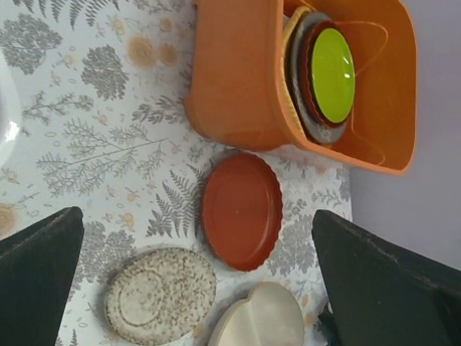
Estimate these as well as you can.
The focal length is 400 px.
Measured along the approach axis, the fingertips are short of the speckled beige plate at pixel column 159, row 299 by 10.4cm.
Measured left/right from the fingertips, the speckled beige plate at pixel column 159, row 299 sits 5.1cm left.
